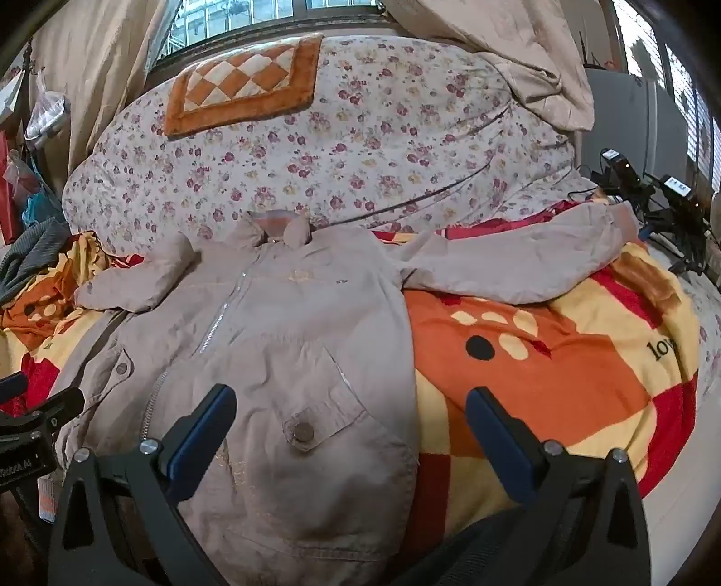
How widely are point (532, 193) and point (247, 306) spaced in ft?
2.047

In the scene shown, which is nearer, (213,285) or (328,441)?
(328,441)

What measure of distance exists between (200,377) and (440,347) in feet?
0.721

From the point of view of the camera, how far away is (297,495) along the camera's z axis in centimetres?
14.4

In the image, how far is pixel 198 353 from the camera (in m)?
0.239

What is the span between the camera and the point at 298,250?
453 millimetres

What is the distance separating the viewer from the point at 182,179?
0.539m

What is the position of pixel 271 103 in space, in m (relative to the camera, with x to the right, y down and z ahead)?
(-0.196, -0.435, 0.502)

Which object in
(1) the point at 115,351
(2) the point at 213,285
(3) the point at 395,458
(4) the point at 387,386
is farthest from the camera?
(2) the point at 213,285

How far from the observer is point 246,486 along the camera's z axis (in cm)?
14.5

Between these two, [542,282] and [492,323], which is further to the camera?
[542,282]

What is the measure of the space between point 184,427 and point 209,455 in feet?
0.046

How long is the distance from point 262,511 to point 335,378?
122mm

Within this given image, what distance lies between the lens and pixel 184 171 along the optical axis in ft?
1.762

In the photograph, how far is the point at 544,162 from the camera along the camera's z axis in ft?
1.824

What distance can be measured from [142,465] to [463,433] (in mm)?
202

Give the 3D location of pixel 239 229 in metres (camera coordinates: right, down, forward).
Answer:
(-0.239, -0.129, 0.510)

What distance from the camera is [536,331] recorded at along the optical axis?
0.858 feet

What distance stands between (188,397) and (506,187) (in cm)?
68.9

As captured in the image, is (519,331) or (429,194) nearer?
(519,331)

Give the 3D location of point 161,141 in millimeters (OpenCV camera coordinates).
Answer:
(-517, -413, 513)

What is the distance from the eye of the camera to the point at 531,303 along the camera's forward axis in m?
0.309

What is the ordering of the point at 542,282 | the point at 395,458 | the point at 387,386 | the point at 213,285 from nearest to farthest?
the point at 395,458
the point at 387,386
the point at 542,282
the point at 213,285
